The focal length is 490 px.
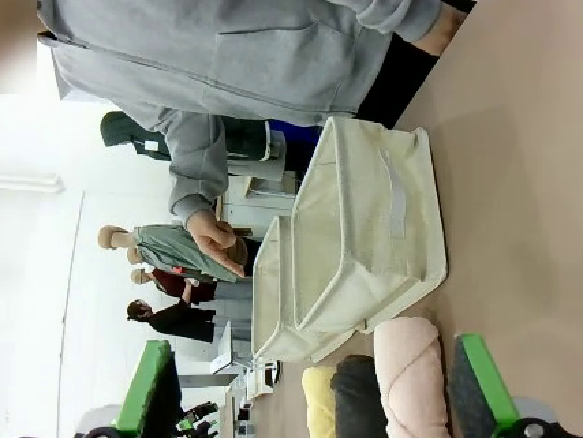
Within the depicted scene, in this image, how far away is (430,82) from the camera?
2.081 feet

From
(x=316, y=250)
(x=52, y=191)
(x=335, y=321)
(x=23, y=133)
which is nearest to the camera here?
(x=335, y=321)

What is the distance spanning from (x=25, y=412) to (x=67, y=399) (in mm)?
433

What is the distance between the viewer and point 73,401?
13.206 feet

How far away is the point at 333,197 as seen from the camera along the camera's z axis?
79.4 cm

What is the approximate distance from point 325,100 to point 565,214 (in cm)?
45.5

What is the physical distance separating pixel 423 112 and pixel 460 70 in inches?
3.98

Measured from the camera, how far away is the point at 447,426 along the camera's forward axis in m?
0.506

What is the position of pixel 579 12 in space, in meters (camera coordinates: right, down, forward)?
(0.250, -0.183, 0.356)

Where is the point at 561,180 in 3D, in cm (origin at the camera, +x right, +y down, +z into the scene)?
(23.1, -3.3, 38.1)

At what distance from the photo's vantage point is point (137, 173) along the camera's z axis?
4911 millimetres

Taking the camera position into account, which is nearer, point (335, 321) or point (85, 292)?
point (335, 321)

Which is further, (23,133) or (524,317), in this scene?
(23,133)

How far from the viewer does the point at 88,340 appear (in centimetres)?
434.1

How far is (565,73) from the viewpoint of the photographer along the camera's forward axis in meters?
0.377

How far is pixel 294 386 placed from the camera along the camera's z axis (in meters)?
1.199

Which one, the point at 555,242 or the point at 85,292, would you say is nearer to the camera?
the point at 555,242

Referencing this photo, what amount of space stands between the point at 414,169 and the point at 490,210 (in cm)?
14.5

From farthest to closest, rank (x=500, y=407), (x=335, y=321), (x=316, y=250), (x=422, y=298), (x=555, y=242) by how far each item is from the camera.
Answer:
1. (x=316, y=250)
2. (x=335, y=321)
3. (x=422, y=298)
4. (x=555, y=242)
5. (x=500, y=407)

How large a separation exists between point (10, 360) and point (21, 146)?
2.019m

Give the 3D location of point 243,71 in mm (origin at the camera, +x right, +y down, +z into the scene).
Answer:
(-69, -207, 676)

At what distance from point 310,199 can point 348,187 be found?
0.258 metres

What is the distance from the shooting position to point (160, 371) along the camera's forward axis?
0.116 m
